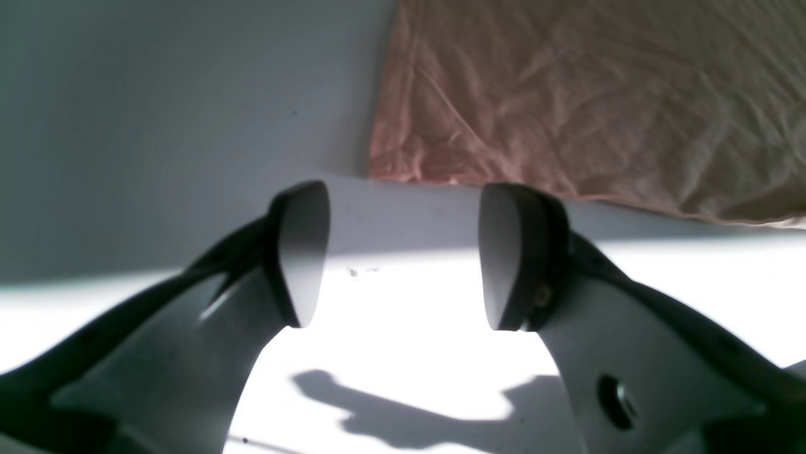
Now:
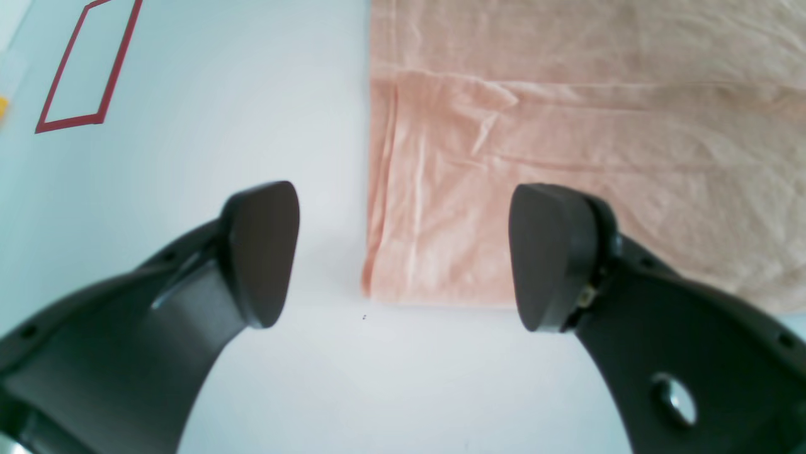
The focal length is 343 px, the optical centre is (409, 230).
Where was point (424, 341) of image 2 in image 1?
[339, 138]
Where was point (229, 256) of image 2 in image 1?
on the gripper
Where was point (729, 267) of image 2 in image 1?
[559, 142]
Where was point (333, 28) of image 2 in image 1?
out of view
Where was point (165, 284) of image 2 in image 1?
on the gripper
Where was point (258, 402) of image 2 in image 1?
[186, 148]
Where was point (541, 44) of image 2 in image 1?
out of view
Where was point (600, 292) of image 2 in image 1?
on the gripper
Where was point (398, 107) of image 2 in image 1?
out of view
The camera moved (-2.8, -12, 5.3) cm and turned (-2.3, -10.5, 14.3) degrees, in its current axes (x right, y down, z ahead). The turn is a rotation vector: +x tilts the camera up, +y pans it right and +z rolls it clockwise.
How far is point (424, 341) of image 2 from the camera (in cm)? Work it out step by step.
In image 1: (339, 138)
Lens distortion: small
Corrected for the turn = (339, 138) rotated by (2.3, 10.5, -14.3) degrees = (380, 138)
Parallax in y = 138 - 341 = -203 px
Pixels from centre = 138 - 230 = -92 px
Depth = (focal length * move down - pixels from centre * move ahead) / parallax = (343 * (-12) - (-92) * 5.3) / (-203) = (-4116 - (-487.6)) / (-203) = -3628.4 / (-203) = 17.9 cm
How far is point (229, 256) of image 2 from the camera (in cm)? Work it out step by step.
In image 1: it moves with the camera, so can't triangulate
Estimated depth ≈ 7.6 cm
